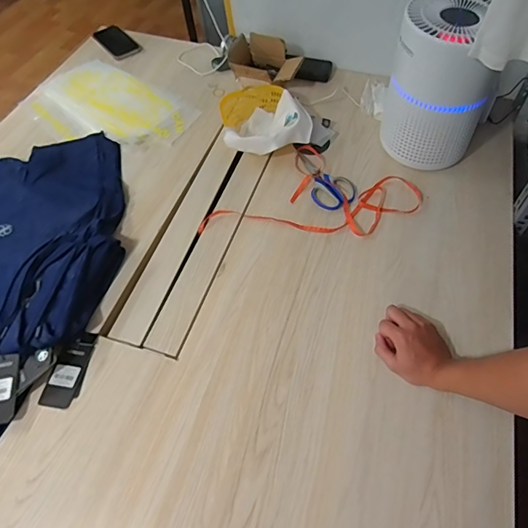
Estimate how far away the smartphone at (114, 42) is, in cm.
122.1
